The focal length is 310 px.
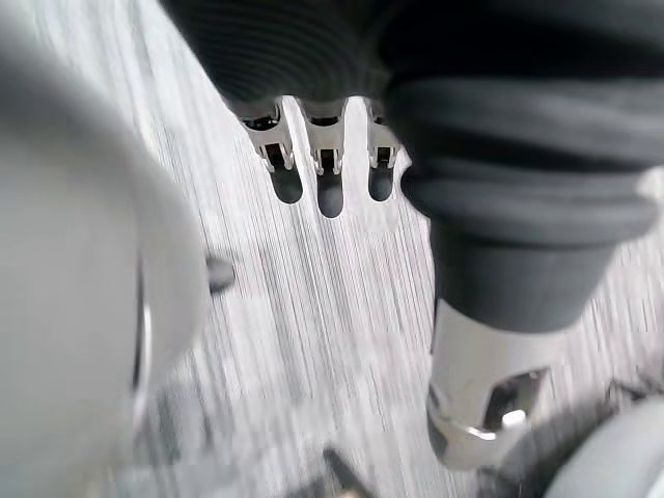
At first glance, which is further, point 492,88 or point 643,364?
point 643,364

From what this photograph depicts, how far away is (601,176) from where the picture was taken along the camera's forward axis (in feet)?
0.17

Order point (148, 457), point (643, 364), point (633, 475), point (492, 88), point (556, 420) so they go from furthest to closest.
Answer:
1. point (643, 364)
2. point (556, 420)
3. point (633, 475)
4. point (148, 457)
5. point (492, 88)

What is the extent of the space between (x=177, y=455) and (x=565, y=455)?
103.4 cm

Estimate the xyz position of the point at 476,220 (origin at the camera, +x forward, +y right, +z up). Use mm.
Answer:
(57, 24, 7)

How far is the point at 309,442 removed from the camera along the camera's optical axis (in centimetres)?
57.7

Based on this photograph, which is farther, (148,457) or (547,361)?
(148,457)

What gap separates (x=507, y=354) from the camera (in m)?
0.07

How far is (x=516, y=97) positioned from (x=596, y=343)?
1332 millimetres

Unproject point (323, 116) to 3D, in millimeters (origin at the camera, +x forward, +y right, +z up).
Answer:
(92, -5, 41)

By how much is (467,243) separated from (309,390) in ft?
1.92

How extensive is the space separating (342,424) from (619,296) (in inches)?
46.72

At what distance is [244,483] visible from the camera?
52.4cm

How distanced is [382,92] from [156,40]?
2.014ft

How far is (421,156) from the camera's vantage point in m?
0.06

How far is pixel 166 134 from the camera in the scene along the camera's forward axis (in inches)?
19.61

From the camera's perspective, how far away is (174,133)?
504 millimetres

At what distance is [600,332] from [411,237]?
2.833 ft

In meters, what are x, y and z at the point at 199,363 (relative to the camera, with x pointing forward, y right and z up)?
(0.506, -0.229, -0.171)

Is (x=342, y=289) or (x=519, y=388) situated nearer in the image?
(x=519, y=388)

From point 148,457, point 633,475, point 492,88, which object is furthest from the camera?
point 633,475

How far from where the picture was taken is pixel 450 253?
0.213ft

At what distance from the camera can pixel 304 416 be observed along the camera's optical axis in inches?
22.71
